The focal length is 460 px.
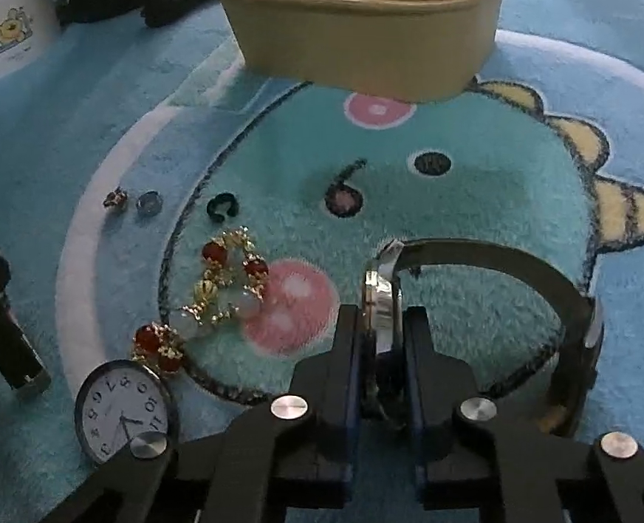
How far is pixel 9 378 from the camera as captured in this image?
0.454 feet

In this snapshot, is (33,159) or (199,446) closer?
(199,446)

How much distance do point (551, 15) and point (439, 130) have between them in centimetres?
16.1

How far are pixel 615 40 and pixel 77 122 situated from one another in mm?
356

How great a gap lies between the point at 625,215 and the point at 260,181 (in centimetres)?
15.3

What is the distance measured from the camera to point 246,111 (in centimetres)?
23.0

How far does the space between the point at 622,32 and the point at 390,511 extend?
0.310 meters

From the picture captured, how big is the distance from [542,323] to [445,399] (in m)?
0.067

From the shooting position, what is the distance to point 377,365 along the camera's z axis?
0.105 metres

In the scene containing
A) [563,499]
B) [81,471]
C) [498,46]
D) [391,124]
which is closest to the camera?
[563,499]

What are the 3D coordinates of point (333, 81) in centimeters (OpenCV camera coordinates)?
(0.5, -9.4, 22.5)

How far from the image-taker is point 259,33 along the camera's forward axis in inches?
8.81

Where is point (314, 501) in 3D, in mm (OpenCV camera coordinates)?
(-2, 42, 72)

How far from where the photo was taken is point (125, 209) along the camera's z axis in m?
0.200

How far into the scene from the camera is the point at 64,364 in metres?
0.154

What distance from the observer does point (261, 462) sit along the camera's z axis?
7.0cm

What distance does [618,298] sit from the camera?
129mm

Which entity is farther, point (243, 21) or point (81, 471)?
point (243, 21)

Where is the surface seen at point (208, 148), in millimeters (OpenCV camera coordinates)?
(-57, -54, 216)

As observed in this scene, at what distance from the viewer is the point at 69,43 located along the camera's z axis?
0.355 meters

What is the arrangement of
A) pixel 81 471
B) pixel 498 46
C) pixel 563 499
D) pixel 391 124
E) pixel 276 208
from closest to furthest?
pixel 563 499, pixel 81 471, pixel 276 208, pixel 391 124, pixel 498 46

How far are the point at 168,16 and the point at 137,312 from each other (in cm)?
28.3

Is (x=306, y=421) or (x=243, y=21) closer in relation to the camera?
(x=306, y=421)
